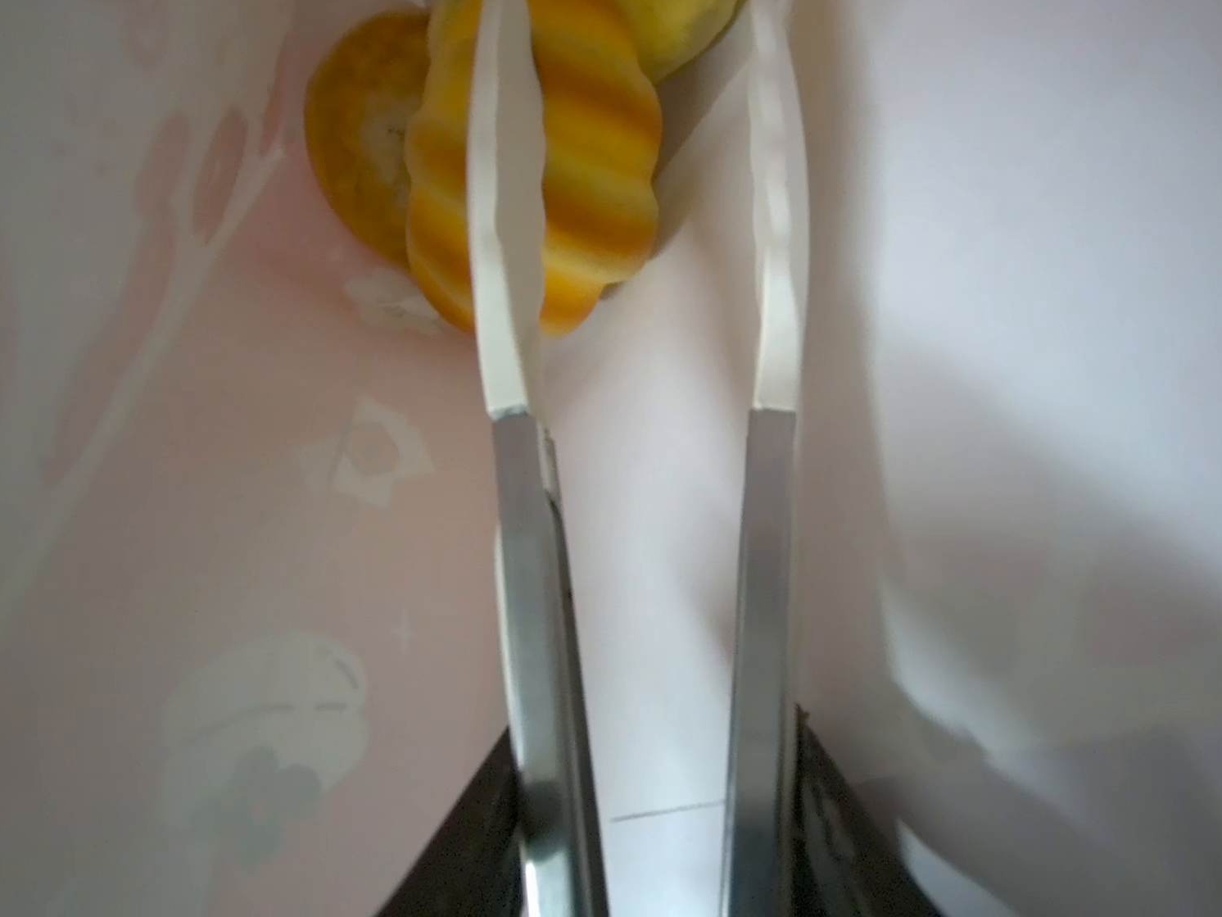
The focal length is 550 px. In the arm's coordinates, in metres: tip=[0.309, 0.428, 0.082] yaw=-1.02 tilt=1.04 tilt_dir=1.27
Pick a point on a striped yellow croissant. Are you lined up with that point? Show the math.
Striped yellow croissant: at (595, 146)
Going straight down, the gripper lands at: (652, 744)
Offset right in the image ≈ -0.015 m
Offset up in the image ≈ 0.119 m
Image right, in the arm's axes = (cos(yaw), sin(yaw)) = (cos(-1.02), sin(-1.02)) = (0.523, -0.852)
Image up, in the arm's axes = (-sin(yaw), cos(yaw)) = (0.852, 0.523)
Move = offset right * image right + offset up * image up = -0.015 * (0.523, -0.852) + 0.119 * (0.852, 0.523) = (0.094, 0.075) m
Goal = tip + move = (0.309, 0.428) + (0.094, 0.075) = (0.403, 0.503) m
Length of the move = sqrt(0.094^2 + 0.075^2) = 0.120 m
Lined up (within 0.02 m)? 0.120 >= 0.02, so no
